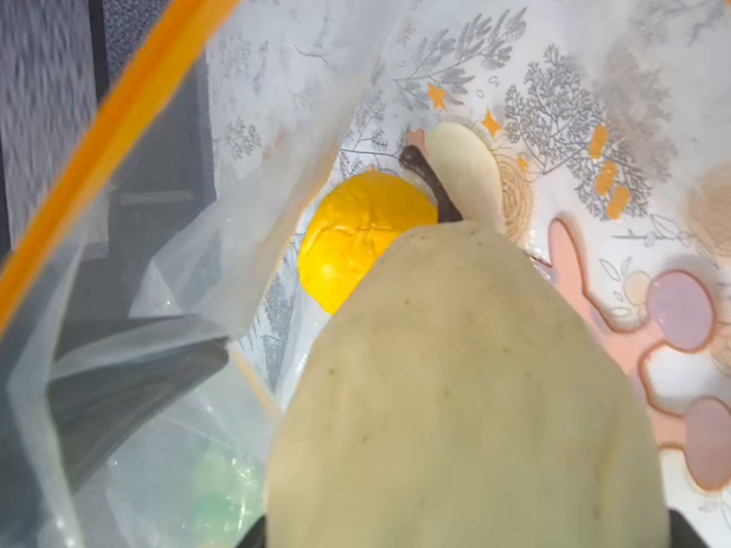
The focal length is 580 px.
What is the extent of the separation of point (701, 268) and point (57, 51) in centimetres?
64.0

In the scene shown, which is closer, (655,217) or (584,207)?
(655,217)

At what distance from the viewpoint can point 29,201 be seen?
625 millimetres

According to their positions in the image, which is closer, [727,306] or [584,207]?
[727,306]

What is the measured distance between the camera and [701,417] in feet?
0.60

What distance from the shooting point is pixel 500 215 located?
255 millimetres

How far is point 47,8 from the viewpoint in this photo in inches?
24.18

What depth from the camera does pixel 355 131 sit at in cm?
36.6

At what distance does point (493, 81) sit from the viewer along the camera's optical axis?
248 millimetres

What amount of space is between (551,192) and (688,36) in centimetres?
7.7

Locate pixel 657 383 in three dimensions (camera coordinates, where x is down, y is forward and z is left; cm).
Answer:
(3.6, 19.5, -10.3)

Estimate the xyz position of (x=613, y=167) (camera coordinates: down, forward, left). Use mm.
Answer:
(-36, 198, -91)

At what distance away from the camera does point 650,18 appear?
0.579 ft

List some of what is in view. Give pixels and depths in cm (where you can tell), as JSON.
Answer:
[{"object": "orange-yellow fruit", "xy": [359, 236], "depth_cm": 25.2}, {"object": "pale pear", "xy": [468, 452]}]

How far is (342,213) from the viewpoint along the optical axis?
260 millimetres

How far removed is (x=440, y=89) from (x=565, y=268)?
0.11 meters

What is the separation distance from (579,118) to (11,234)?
0.58 m
